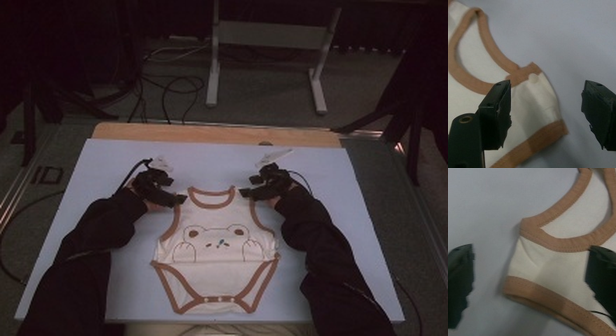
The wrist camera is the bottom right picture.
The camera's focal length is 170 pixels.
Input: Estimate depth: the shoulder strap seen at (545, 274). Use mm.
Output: Roughly 126 mm
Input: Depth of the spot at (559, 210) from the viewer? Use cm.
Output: Roughly 15.2 cm
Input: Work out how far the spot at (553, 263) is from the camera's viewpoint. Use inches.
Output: Roughly 5.1 in
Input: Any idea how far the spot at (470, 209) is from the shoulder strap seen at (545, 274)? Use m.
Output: Roughly 0.081 m
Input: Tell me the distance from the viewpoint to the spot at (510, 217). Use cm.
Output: Roughly 14.2 cm
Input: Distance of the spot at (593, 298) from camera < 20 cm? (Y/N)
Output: Y
